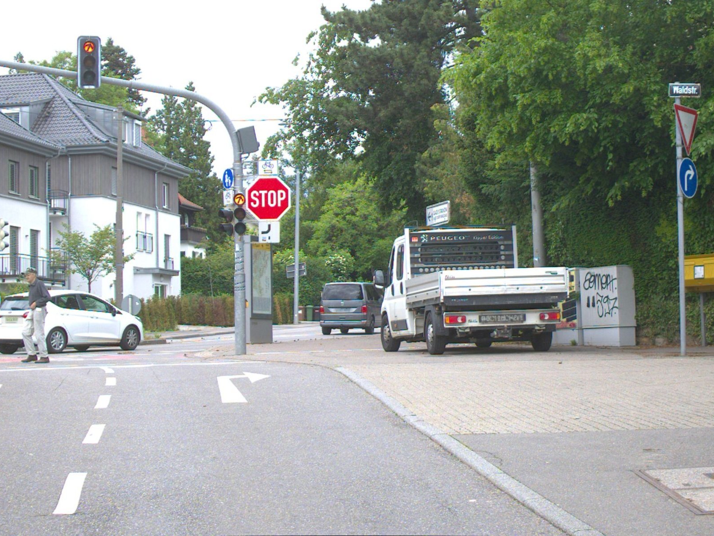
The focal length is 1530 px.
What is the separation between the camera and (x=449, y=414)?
1349 centimetres

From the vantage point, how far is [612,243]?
90.2ft

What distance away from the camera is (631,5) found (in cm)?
2397

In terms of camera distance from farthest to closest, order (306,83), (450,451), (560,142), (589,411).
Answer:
(306,83) → (560,142) → (589,411) → (450,451)

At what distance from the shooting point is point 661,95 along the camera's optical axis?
2412 cm

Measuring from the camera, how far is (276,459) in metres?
10.9

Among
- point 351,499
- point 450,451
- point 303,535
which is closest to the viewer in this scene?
point 303,535

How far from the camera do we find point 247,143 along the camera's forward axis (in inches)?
1197

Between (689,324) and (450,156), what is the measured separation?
11.3 meters

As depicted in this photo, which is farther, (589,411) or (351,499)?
(589,411)

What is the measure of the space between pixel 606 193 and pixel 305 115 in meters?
15.0

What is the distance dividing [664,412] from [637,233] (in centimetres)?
1384

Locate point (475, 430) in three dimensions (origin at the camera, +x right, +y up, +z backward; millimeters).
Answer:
(961, -1307, -12382)

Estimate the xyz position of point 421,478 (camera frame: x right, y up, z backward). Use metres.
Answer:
(0.42, -1.36, -9.99)

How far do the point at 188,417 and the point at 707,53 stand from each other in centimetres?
1284

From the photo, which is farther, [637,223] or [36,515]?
[637,223]

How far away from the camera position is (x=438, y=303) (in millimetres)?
25570

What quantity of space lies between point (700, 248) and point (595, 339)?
3127 millimetres

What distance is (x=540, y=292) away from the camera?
2435 centimetres

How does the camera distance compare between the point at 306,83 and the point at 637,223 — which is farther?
the point at 306,83

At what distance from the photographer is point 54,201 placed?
241 feet

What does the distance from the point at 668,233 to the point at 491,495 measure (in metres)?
17.6

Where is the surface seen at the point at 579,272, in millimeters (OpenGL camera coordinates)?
(3550, -73, -24499)
